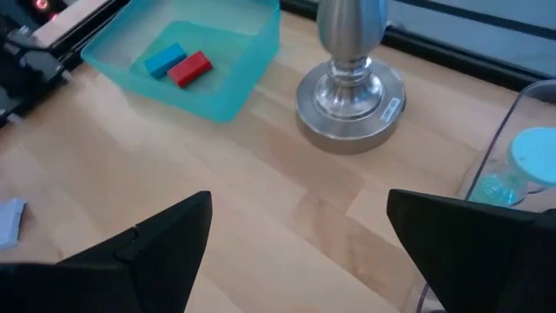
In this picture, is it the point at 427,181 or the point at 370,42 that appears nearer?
the point at 370,42

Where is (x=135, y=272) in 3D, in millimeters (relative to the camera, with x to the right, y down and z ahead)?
(-30, 25, 60)

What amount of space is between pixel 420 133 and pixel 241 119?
0.225 m

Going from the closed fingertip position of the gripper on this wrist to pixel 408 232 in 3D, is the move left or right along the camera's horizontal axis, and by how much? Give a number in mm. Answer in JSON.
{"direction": "right", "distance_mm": 34}

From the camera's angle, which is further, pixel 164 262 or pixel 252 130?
pixel 252 130

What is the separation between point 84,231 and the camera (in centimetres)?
35.1

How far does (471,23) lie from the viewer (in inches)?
58.15

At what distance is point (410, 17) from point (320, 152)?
5.254 ft

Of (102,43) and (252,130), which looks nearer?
(252,130)

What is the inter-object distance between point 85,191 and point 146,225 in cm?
37.8

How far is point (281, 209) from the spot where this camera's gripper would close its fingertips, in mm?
215

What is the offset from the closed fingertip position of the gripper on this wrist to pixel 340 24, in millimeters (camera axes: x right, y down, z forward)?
(41, -126, 122)

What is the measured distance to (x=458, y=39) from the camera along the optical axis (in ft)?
4.728

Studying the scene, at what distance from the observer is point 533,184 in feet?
0.658

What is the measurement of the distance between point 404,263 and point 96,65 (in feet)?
1.564

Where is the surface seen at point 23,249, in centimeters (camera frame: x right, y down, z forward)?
(-32.0, 11.9, 35.4)

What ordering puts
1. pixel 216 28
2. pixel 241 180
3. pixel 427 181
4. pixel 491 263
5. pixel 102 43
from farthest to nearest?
pixel 216 28
pixel 102 43
pixel 241 180
pixel 427 181
pixel 491 263

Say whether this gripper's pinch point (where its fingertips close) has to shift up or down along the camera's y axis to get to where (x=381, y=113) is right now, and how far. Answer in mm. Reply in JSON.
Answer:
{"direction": "up", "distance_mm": 65}

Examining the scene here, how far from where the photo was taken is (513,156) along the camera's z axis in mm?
204

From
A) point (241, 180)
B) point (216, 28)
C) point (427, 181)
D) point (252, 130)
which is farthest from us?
point (216, 28)

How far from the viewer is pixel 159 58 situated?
0.452 meters

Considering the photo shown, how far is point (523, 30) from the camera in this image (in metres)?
1.396

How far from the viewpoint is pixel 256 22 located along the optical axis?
43.6 cm

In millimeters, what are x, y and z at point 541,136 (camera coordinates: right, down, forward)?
(194, -14, 205)

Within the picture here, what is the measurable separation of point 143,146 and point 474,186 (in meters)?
0.402

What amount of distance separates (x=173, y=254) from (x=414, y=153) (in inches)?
12.22

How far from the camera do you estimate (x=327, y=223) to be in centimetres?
30.4
